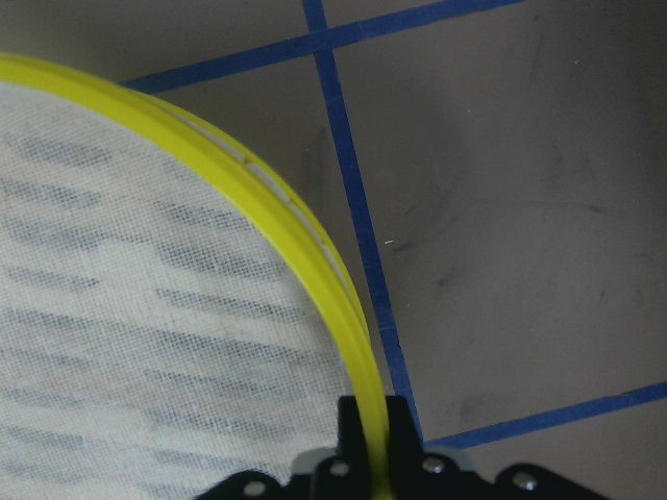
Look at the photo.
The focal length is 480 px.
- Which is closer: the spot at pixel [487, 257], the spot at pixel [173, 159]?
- Going with the spot at pixel [173, 159].
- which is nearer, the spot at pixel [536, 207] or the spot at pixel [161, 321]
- It's the spot at pixel [161, 321].
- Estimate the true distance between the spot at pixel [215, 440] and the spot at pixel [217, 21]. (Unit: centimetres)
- 20.7 cm or so.
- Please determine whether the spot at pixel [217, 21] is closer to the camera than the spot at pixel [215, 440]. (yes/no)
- no
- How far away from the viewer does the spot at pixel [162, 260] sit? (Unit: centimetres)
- Somewhere near 15.9 cm.
